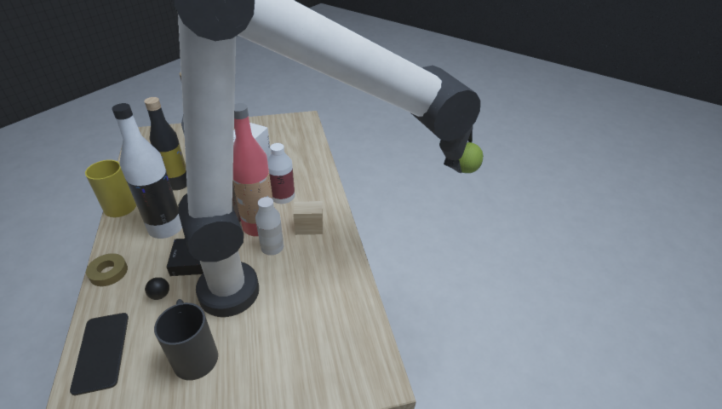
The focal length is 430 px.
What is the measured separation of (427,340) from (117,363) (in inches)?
44.55

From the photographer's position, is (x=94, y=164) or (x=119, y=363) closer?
(x=119, y=363)

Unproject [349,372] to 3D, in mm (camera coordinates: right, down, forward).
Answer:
(-20, 286, 728)

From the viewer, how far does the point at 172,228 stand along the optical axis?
0.942 m

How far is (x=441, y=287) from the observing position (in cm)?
179.2

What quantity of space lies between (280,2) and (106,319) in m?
0.637

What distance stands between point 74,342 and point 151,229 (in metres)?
0.262

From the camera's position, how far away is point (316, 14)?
1.800ft

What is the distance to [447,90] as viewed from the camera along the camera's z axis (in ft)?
2.116

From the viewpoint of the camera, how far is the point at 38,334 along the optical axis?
157.0cm

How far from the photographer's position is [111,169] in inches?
38.64

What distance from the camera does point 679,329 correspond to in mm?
1679

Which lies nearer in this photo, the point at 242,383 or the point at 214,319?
the point at 242,383

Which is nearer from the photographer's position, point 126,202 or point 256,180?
point 256,180

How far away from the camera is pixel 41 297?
1.688 m

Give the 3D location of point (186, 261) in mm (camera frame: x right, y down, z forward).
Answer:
(-349, 114, 860)

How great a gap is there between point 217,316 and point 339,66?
0.510 metres
